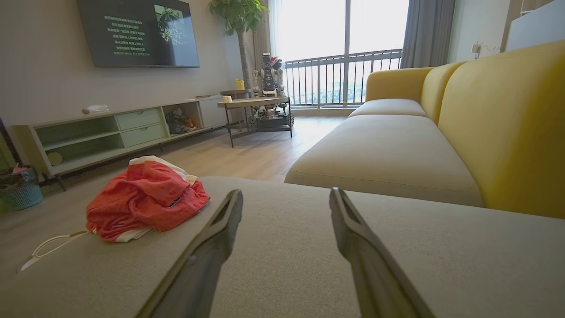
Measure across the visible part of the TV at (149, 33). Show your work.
Real size ≈ 106.5 cm
Edge pixels: (85, 33), (193, 33)
Size in the image = 193 - 85 = 108 px
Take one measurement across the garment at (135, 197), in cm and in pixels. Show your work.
Real size ≈ 13.8 cm
Edge pixels: (116, 177), (168, 230)
Size in the image = √((168 - 116)² + (230 - 177)²) = 74 px
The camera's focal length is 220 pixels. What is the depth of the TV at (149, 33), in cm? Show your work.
Distance from the camera = focal length · real size / size in the image = 220 · 106.5 / 108 = 216.9 cm
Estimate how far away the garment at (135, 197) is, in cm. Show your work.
Distance from the camera = focal length · real size / size in the image = 220 · 13.8 / 74 = 41.0 cm
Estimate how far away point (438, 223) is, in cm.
34.0
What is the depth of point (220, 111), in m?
2.72
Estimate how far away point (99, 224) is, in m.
0.37
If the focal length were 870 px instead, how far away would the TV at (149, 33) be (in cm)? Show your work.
Distance from the camera = focal length · real size / size in the image = 870 · 106.5 / 108 = 857.9 cm
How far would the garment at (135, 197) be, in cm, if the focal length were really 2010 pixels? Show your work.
Distance from the camera = focal length · real size / size in the image = 2010 · 13.8 / 74 = 374.8 cm
